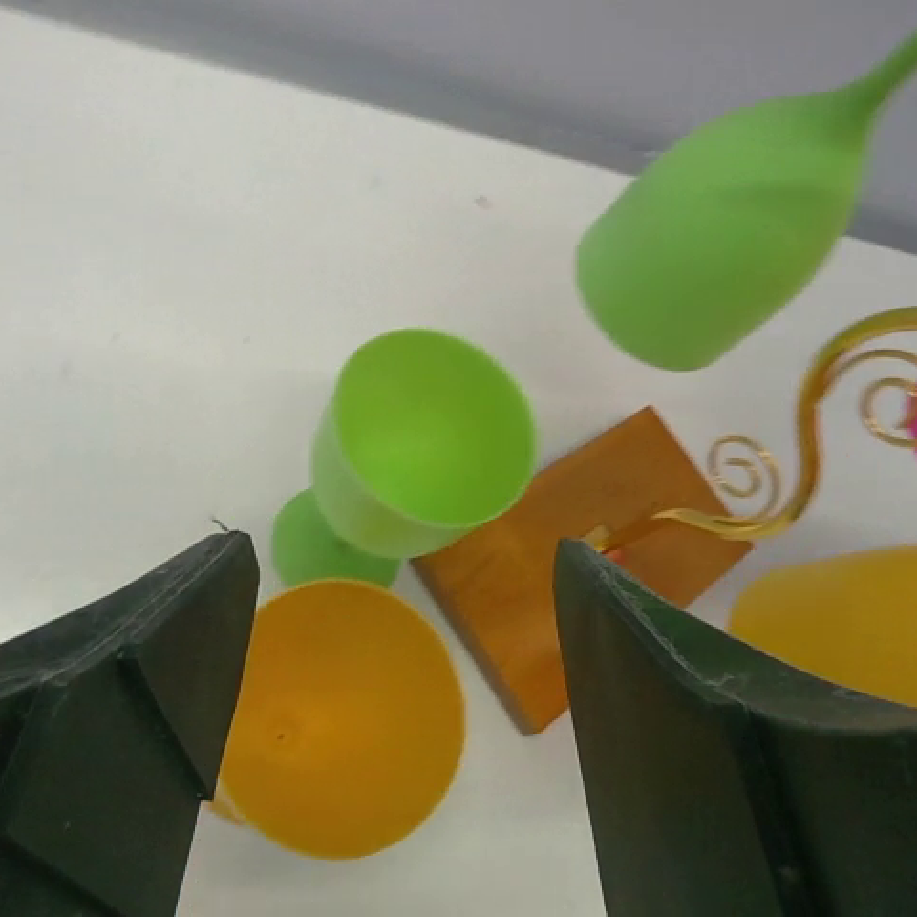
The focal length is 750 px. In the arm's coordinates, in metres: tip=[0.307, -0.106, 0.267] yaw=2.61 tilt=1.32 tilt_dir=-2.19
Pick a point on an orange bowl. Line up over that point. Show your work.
Orange bowl: pixel (348, 726)
Spot straight below the gripper: (287, 656)
Offset right in the picture ~ 0.029 m
Offset up in the picture ~ -0.022 m
Picture right, in the arm's axes = (cos(yaw), sin(yaw)) = (cos(2.61), sin(2.61)) = (-0.862, 0.507)
Picture up, in the arm's axes = (-sin(yaw), cos(yaw)) = (-0.507, -0.862)
Move = offset right * picture right + offset up * picture up = 0.029 * (-0.862, 0.507) + (-0.022) * (-0.507, -0.862) = (-0.014, 0.034) m
Goal = tip + move = (0.307, -0.106) + (-0.014, 0.034) = (0.293, -0.072) m
Length of the move = sqrt((-0.014)**2 + 0.034**2) = 0.037 m
Lined up before the move (within 0.02 m)? 0.037 >= 0.02, so no
